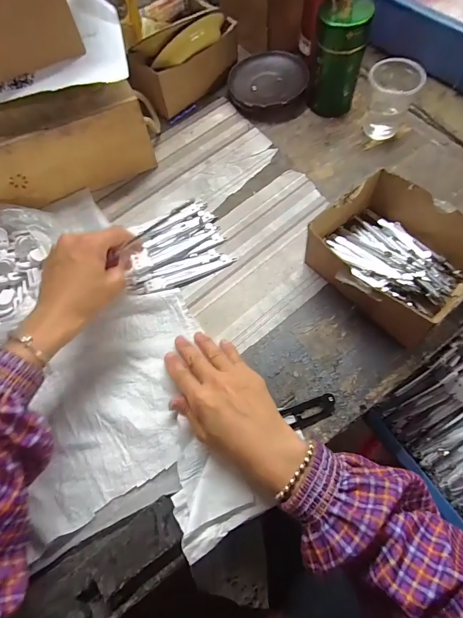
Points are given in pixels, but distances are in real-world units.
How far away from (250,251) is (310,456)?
10.02 inches

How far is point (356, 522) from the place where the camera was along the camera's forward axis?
0.832 ft

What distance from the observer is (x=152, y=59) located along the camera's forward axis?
0.49 m

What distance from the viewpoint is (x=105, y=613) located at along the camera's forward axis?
0.31 m

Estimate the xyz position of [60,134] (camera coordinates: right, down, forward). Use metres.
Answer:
(-0.197, -0.201, 0.425)

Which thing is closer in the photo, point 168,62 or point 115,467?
point 115,467

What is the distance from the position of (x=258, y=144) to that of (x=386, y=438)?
0.43m

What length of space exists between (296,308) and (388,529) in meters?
0.23

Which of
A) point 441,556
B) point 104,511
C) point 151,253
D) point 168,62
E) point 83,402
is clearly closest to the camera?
point 441,556

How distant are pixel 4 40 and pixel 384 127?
1.501ft

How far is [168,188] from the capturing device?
50.2 cm

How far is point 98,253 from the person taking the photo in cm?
33.5

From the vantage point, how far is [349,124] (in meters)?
0.52

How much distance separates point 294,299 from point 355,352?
9.0 cm

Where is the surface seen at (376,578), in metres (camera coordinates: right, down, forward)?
(0.106, 0.198, 0.252)

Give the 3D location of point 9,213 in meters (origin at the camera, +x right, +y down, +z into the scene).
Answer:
(-0.264, -0.113, 0.436)

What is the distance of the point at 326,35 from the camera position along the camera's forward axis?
1.482 feet

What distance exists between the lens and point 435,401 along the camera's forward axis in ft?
1.41

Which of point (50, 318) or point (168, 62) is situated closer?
point (50, 318)

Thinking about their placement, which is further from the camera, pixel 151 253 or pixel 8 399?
pixel 151 253

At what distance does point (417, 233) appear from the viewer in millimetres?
407

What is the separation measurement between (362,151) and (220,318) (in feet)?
1.02

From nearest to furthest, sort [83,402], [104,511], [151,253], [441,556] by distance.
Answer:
[441,556]
[104,511]
[83,402]
[151,253]
